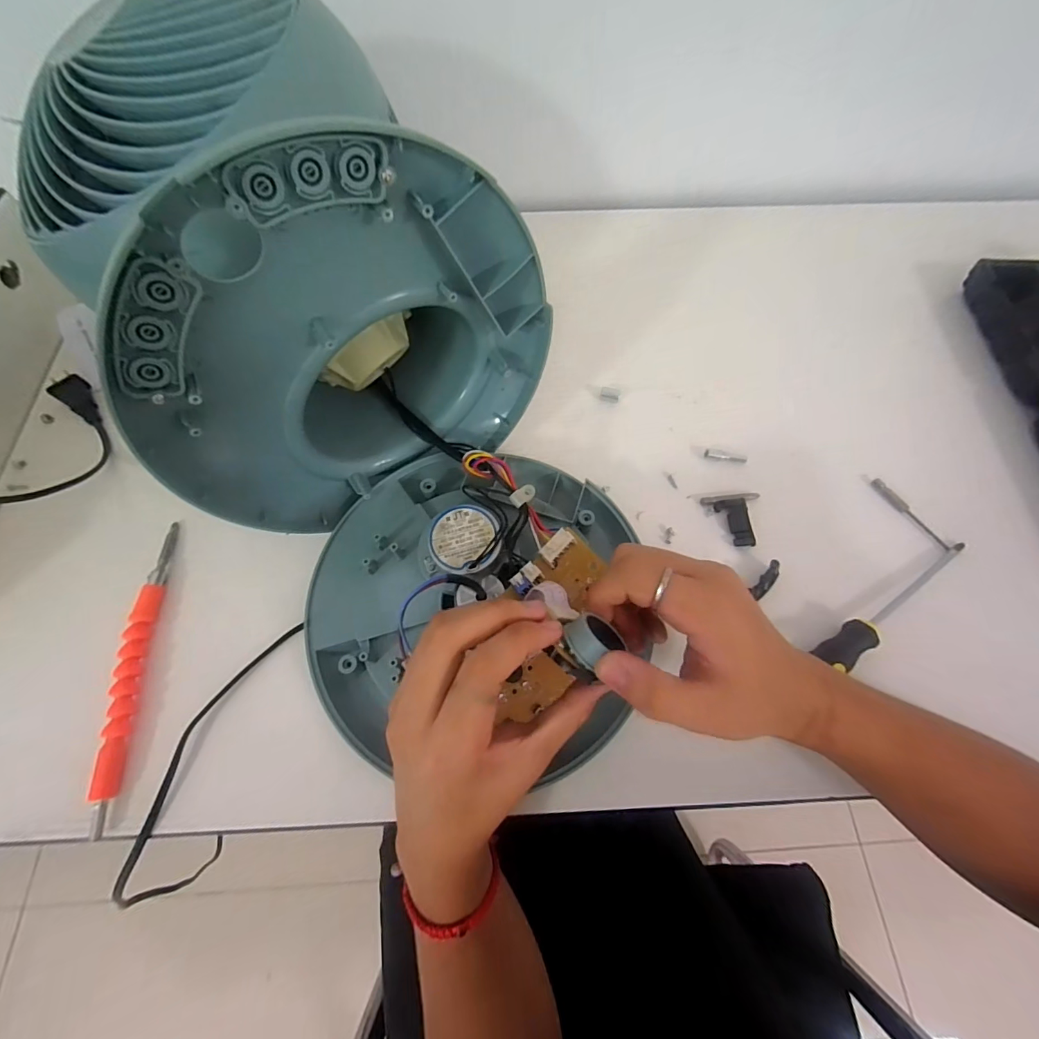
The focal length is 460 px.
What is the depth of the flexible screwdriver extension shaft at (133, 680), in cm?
33.0
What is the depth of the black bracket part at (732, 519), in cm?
37.7
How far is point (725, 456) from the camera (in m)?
0.402
